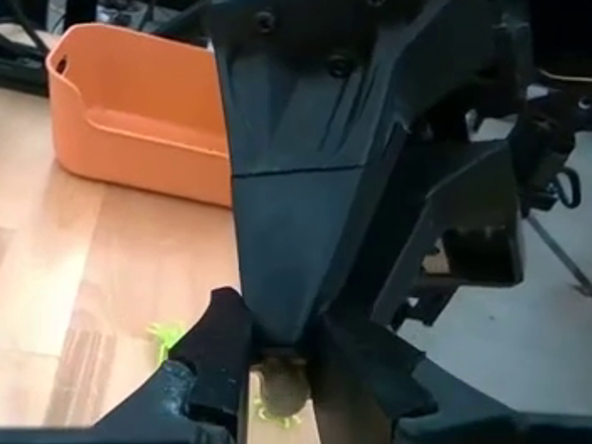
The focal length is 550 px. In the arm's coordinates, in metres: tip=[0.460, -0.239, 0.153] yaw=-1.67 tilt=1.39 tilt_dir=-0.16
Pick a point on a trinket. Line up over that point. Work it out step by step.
Trinket: at (281, 379)
Going straight down, the gripper lands at: (266, 323)
Gap right in the picture ≈ 0.002 m
Gap up in the picture ≈ -0.014 m
Picture right, in the arm's axes = (cos(yaw), sin(yaw)) = (cos(-1.67), sin(-1.67)) = (-0.099, -0.995)
Picture up, in the arm's axes = (-sin(yaw), cos(yaw)) = (0.995, -0.099)
Move = gap right × picture right + gap up × picture up = 0.002 × (-0.099, -0.995) + (-0.014) × (0.995, -0.099) = (-0.014, -0.001) m
New position = tip + move = (0.460, -0.239) + (-0.014, -0.001) = (0.446, -0.240) m
Distance to move = √((-0.014)² + (-0.001)²) = 0.014 m
Lined up to begin with (within 0.02 m)? 0.014 < 0.02, so yes
